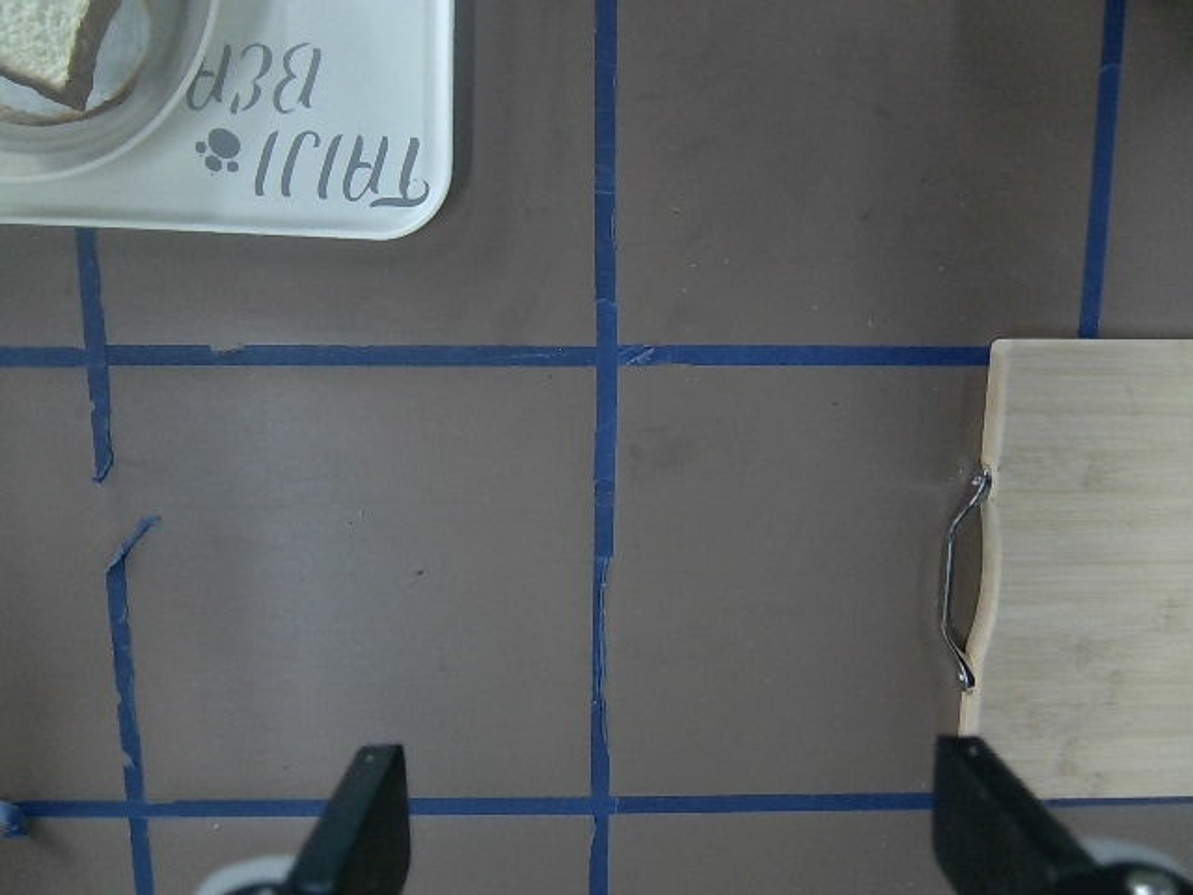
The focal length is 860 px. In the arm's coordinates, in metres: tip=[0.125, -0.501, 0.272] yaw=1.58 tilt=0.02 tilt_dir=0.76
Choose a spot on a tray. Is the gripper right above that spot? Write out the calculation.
Tray: pixel (308, 129)
Where the gripper would land: (617, 503)
Offset right in the picture ≈ -0.139 m
Offset up in the picture ≈ 0.180 m
Picture right, in the arm's axes = (cos(yaw), sin(yaw)) = (cos(1.58), sin(1.58)) = (-0.009, 1.000)
Picture up, in the arm's axes = (-sin(yaw), cos(yaw)) = (-1.000, -0.009)
Move = offset right · picture right + offset up · picture up = -0.139 · (-0.009, 1.000) + 0.180 · (-1.000, -0.009) = (-0.179, -0.141) m
Target = tip + move = (0.125, -0.501) + (-0.179, -0.141) = (-0.054, -0.642) m
Distance to move = √((-0.179)² + (-0.141)²) = 0.228 m
Lined up (within 0.02 m)? 0.228 ≥ 0.02, so no
